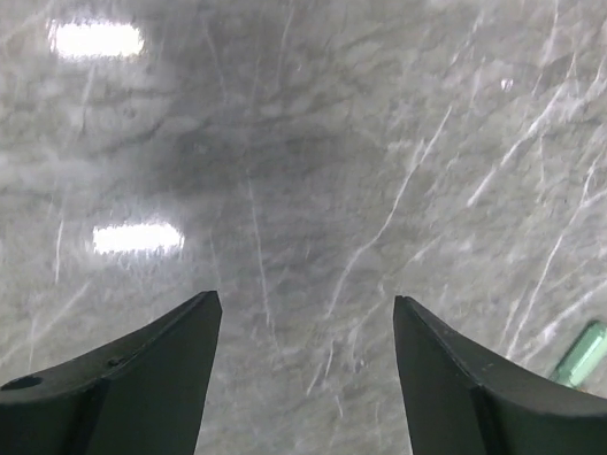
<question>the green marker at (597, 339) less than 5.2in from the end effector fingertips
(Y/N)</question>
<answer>N</answer>
